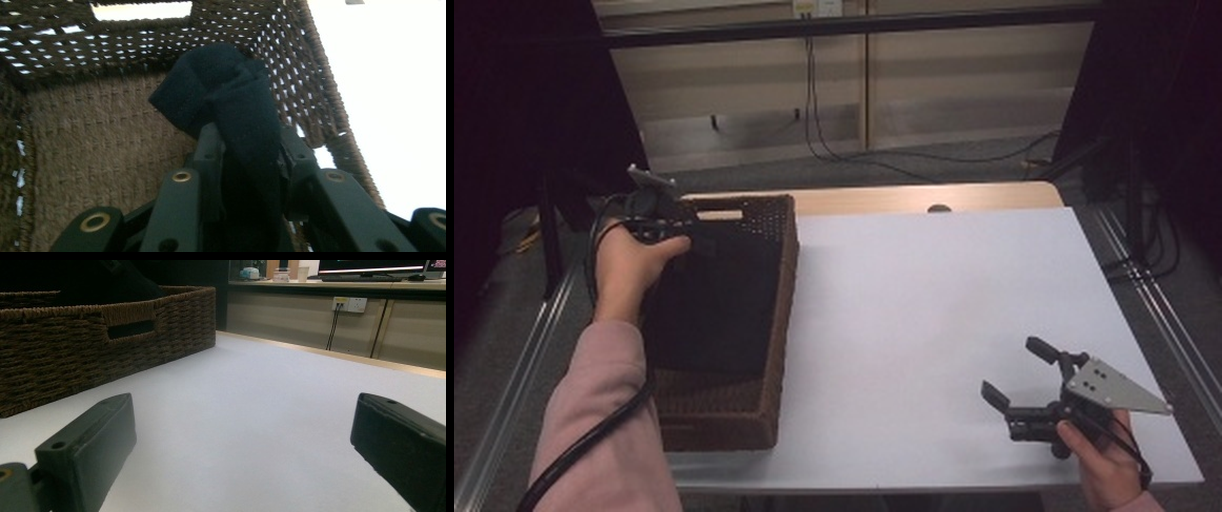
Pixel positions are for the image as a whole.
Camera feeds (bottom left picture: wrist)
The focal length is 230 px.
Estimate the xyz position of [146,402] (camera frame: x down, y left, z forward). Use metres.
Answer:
(0.022, 0.100, 0.302)

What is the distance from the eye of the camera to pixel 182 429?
0.819 ft

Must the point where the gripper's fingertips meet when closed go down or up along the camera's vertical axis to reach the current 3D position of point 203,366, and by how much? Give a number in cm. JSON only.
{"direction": "up", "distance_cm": 4.0}

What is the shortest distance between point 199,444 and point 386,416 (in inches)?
6.98

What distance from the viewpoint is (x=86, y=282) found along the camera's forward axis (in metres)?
0.378

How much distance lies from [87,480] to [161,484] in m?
0.137

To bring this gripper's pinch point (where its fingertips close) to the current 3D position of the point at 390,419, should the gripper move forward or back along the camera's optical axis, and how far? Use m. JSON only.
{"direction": "back", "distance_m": 0.039}

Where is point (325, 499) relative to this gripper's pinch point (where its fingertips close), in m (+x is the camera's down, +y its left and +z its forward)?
(0.078, -0.067, 0.056)

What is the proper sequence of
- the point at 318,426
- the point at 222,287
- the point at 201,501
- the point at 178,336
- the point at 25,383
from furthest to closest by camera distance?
the point at 222,287 → the point at 178,336 → the point at 25,383 → the point at 318,426 → the point at 201,501

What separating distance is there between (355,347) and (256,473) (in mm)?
1629

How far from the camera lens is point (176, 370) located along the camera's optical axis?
1.285 feet

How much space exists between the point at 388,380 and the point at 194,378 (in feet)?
0.963

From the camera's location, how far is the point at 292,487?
0.590 ft

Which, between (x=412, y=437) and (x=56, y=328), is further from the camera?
(x=56, y=328)

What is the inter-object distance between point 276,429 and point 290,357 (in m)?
0.226

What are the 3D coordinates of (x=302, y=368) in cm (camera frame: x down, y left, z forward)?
(-2.9, -13.5, 38.7)

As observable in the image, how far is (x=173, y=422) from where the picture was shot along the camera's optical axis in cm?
25.9

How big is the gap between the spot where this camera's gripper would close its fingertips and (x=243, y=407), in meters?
0.175

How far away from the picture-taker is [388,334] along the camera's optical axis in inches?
53.76

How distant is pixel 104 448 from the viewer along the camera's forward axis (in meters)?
0.069

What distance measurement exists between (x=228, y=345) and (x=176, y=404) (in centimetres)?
25.6

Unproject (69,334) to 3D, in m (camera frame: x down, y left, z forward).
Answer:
(-0.068, 0.200, 0.298)

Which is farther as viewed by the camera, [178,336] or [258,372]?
[178,336]

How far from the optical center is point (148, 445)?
0.228 metres

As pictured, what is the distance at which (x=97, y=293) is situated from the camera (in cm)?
37.8

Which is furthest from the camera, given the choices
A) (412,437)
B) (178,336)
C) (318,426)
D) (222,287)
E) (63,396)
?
(222,287)
